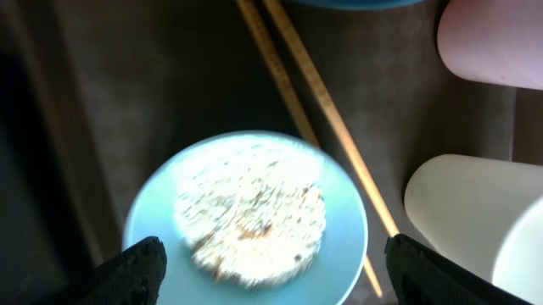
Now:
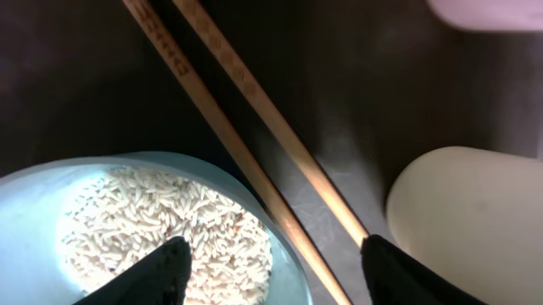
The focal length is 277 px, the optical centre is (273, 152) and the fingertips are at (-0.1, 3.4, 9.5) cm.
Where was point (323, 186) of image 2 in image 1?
[365, 175]
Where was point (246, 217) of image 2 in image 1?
[310, 190]
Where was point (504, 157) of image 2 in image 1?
[487, 160]
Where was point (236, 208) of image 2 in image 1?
[305, 185]
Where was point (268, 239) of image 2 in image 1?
[324, 208]
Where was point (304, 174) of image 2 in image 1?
[353, 165]
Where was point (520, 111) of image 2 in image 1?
[497, 133]
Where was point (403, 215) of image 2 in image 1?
[417, 200]
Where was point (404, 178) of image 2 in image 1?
[418, 174]
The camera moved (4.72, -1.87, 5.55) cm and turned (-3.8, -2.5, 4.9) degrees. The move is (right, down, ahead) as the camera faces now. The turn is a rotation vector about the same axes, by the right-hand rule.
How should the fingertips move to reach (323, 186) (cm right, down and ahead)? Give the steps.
Match in image 1: (365, 175)
Lens distortion: small
Without the rotation = (365, 175) rotated by (3.8, 2.5, -4.9) degrees = (379, 148)
Parallax in x = 379 − 323 = 56 px
Pixels from centre = 379 − 273 = 106 px
Depth = (focal length × move right − pixels from centre × move ahead) ÷ parallax = (277 × 4.72 − 106 × 5.55) ÷ 56 = (1307.44 − 588.3) ÷ 56 = 719.14 ÷ 56 = 12.8 cm
Right of the camera = (x − centre x) × depth ÷ focal length = (323 − 273) × 12.8 ÷ 277 = 2.3 cm
Down from the camera = (y − centre y) × depth ÷ focal length = (186 − 152) × 12.8 ÷ 277 = 1.6 cm
Offset = (right, down, depth) − fingertips = (2.3, 1.6, 12.8) − (-0.1, 3.4, 9.5) = (2.4, -1.8, 3.3) cm
Between the fingers? no
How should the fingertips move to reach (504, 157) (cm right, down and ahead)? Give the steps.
Match in image 1: (487, 160)
Lens distortion: small
Without the rotation = (487, 160) rotated by (3.8, 2.5, -4.9) degrees = (507, 122)
Parallax in y = 122 − 157 = -35 px
Pixels from centre = 122 − 152 = -30 px
Depth = (focal length × move down − pixels from centre × move ahead) ÷ parallax = (277 × (-1.87) − (-30) × 5.55) ÷ (-35) = (-517.99 − (-166.5)) ÷ (-35) = -351.49 ÷ (-35) = 10.0 cm
Right of the camera ≈ 8.5 cm
Down from the camera ≈ 0.2 cm
Offset = (right, down, depth) − fingertips = (8.5, 0.2, 10.0) − (-0.1, 3.4, 9.5) = (8.6, -3.2, 0.5) cm
Between the fingers? no
